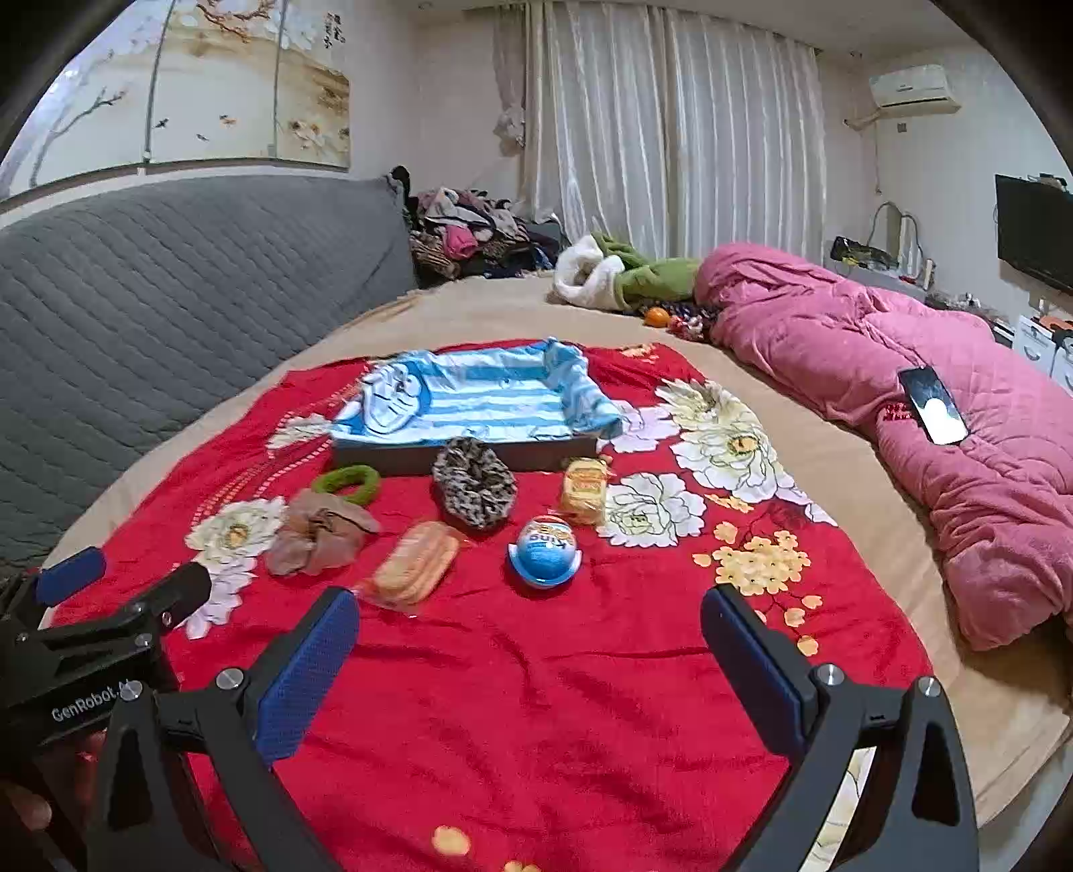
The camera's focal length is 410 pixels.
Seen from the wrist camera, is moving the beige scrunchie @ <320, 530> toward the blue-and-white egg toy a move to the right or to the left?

Right.

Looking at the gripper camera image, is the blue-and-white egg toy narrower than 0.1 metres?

Yes.

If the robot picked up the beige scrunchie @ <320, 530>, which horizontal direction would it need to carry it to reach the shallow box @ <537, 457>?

Right.

